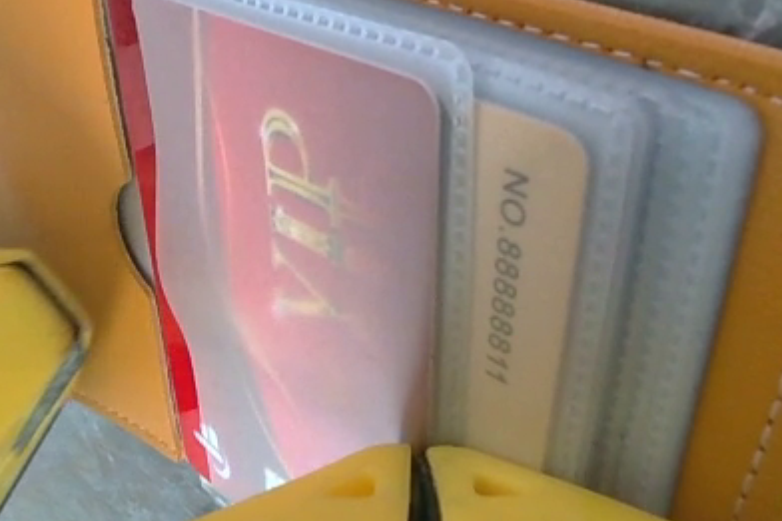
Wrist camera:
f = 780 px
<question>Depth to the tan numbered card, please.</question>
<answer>0.072m</answer>
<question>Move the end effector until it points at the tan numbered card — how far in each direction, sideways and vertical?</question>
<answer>Right: 0.009m / up: 0.033m</answer>
